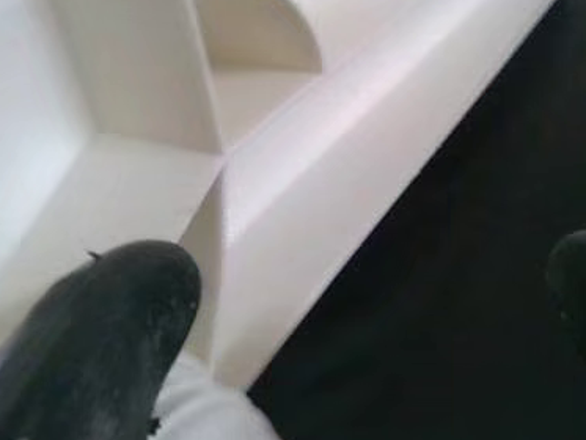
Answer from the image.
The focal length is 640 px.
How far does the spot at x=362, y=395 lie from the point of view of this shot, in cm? Around 18.8cm.
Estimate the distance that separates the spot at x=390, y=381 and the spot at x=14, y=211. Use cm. Around 12.5cm.
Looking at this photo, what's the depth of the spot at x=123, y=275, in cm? Around 8.0cm.
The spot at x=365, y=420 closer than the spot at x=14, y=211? No.
